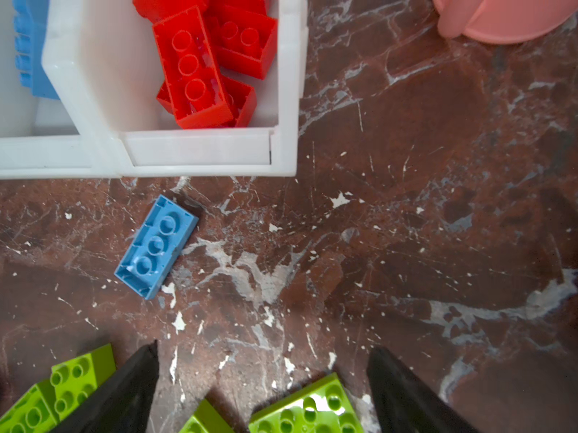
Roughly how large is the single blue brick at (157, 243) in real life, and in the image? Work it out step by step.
Real size ≈ 6.5 cm
Edges: (132, 288), (179, 206)
Apparent size = √((179 - 132)² + (288 - 206)²) = 95 px
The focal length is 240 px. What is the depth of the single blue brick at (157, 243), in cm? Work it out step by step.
Depth = focal length · real size / apparent size = 240 · 6.5 / 95 = 16.4 cm
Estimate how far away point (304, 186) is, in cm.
17.7
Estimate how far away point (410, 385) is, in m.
0.07
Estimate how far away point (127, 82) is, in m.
0.16
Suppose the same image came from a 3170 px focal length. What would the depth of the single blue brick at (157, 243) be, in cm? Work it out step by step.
Depth = focal length · real size / apparent size = 3170 · 6.5 / 95 = 216.9 cm
